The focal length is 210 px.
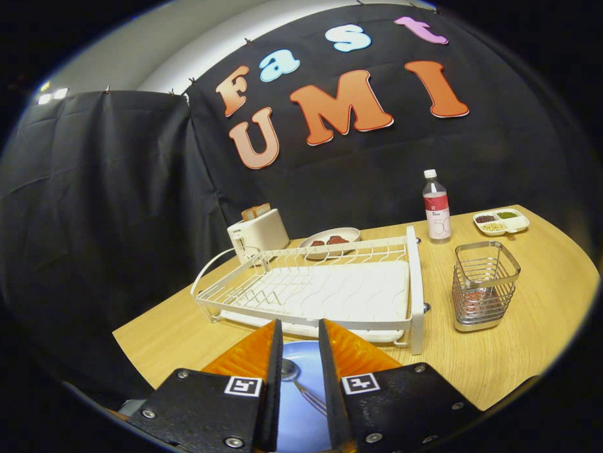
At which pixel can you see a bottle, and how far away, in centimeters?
(437,207), 42.0 centimeters

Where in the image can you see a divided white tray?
(501,221)

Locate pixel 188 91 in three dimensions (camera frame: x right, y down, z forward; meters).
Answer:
(-0.733, -1.039, 0.979)

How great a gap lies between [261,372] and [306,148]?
33.76 inches

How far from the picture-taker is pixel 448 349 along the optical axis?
0.557 ft

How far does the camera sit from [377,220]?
0.785 meters

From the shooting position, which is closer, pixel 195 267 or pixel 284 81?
pixel 284 81

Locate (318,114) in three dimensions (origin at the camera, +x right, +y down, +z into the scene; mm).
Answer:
(69, -502, 729)

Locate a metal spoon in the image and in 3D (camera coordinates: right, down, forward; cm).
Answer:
(299, 382), at (-0.1, 20.8, 18.5)

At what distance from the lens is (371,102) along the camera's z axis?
2.027 ft

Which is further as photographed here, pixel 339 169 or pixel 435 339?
pixel 339 169

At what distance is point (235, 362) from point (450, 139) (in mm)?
833

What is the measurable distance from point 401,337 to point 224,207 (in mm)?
1130

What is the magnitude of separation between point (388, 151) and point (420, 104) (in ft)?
0.833

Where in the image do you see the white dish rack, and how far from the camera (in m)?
(315, 291), 0.419 m

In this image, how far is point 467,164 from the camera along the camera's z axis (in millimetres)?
545

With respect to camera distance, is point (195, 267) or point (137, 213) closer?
point (137, 213)

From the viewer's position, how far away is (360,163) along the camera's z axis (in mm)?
737

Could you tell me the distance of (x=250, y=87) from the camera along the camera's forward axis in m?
0.802

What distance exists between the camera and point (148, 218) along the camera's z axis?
2.801ft

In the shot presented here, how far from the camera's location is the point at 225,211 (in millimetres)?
1163

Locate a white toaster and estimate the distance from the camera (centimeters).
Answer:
[259, 234], 66.0 centimeters

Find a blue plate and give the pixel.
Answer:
(299,409)
